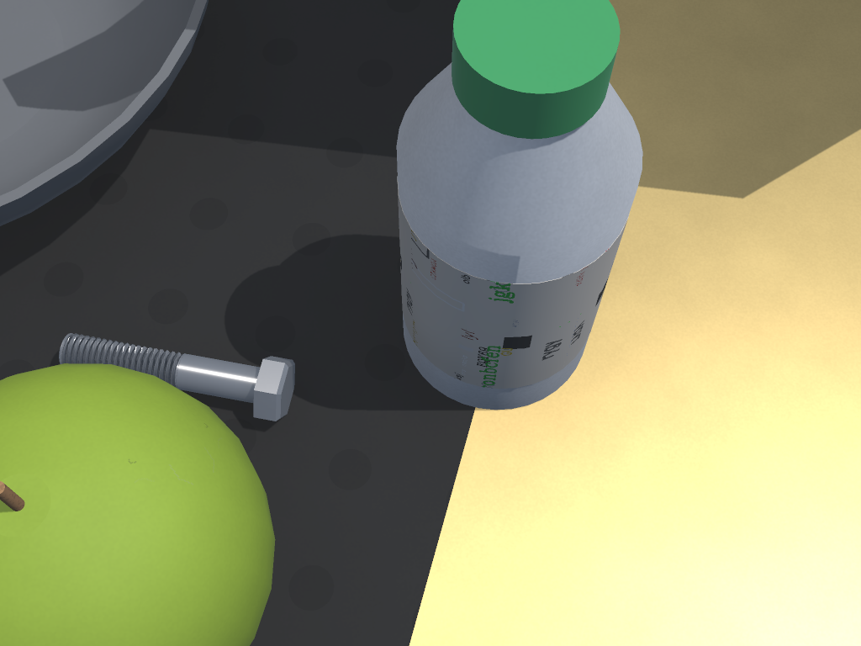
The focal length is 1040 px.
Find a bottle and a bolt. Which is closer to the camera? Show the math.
Bottle: pixel (514, 198), depth: about 20.2 cm
Bolt: pixel (194, 372), depth: about 27.5 cm
Compare the depths: 20.2 < 27.5
Closer: bottle
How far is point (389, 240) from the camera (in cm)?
30.7
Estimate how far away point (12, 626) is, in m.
0.187
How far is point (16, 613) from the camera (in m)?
0.187
